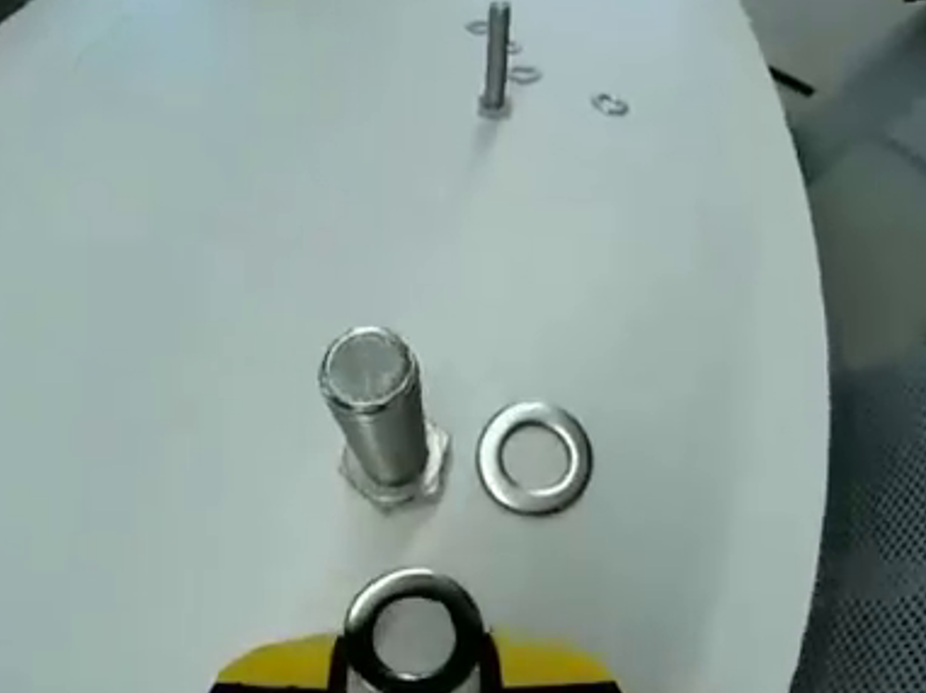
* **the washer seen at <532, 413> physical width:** 4 cm.
